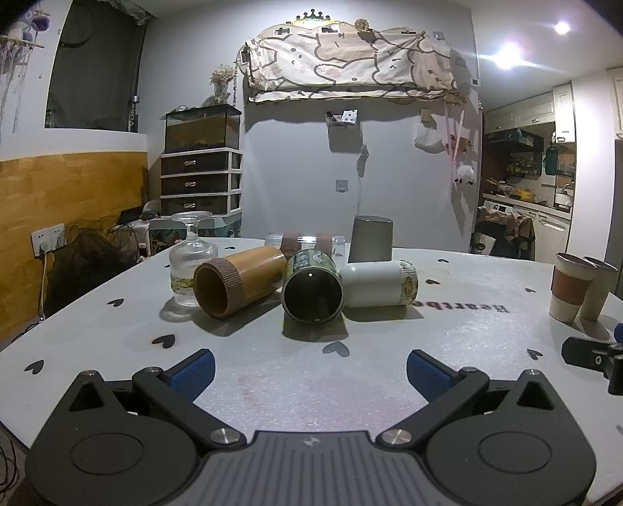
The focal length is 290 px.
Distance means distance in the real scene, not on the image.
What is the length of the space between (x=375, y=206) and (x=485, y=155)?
2.569 m

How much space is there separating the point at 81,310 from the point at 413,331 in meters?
0.452

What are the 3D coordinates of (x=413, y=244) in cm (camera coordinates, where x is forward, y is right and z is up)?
(124.7, 46.6, 18.0)

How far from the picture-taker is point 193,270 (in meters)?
0.347

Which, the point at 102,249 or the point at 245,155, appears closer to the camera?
the point at 102,249

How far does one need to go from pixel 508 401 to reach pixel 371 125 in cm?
126.2

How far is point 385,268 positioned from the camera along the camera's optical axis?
1.147 ft

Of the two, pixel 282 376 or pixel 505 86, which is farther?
pixel 505 86

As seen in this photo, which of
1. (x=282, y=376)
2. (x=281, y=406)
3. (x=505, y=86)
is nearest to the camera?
(x=281, y=406)

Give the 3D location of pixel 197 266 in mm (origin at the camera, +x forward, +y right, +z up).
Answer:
(348, -141, 22)

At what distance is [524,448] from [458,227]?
1.347 meters

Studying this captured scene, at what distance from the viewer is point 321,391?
228 millimetres

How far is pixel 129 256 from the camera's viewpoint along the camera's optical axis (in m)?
0.896

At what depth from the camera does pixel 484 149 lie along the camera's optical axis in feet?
8.733

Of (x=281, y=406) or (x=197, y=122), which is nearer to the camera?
(x=281, y=406)

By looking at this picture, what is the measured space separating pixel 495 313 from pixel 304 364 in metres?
0.298

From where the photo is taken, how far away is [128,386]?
0.083 meters

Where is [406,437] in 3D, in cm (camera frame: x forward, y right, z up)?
(6.0, 2.3, -3.7)

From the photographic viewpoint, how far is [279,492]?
44 millimetres

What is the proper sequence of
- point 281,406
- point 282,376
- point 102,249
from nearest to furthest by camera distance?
point 281,406, point 282,376, point 102,249

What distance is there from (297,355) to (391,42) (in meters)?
1.343

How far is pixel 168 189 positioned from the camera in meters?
1.055

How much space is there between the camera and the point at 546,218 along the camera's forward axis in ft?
5.477
